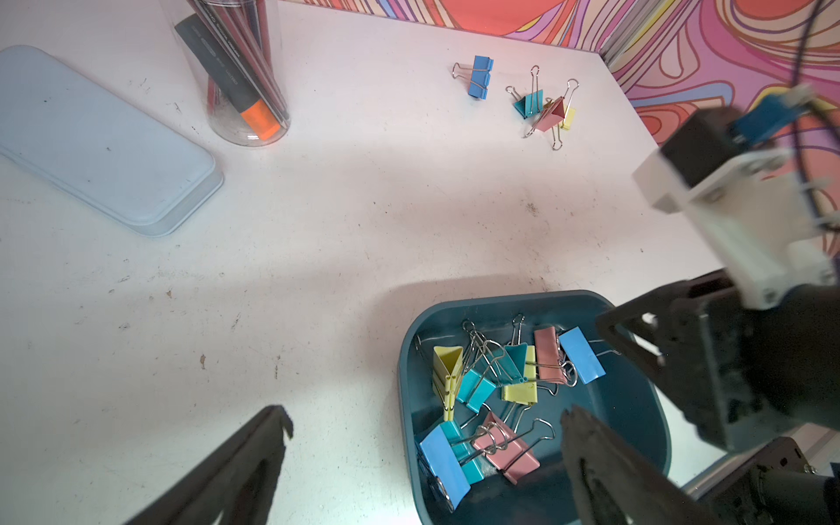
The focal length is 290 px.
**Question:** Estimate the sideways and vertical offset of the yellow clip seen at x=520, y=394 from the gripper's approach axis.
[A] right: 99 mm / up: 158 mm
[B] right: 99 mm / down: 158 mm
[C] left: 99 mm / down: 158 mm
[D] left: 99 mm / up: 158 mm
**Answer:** [B]

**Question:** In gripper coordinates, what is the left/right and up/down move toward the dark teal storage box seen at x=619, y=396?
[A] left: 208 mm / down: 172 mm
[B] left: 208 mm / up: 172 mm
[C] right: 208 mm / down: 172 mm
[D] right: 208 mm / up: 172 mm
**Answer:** [C]

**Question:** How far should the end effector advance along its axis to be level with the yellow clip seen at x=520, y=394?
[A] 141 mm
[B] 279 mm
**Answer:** [A]

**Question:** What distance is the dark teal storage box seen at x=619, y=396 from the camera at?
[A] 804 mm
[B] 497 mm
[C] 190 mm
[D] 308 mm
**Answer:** [D]

